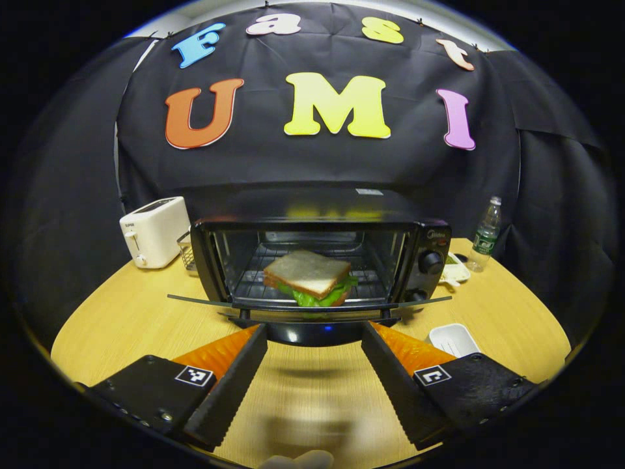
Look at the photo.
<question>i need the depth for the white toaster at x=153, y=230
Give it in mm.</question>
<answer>about 383 millimeters</answer>
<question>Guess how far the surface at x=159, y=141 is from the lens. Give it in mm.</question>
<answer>about 520 millimeters</answer>
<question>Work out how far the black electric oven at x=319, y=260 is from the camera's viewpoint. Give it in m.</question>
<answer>about 0.315 meters</answer>
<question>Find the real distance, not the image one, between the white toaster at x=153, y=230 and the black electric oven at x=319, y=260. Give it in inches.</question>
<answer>about 15.5 inches</answer>
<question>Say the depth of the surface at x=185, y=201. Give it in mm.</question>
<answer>about 601 millimeters</answer>
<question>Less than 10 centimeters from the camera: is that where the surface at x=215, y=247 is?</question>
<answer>no</answer>
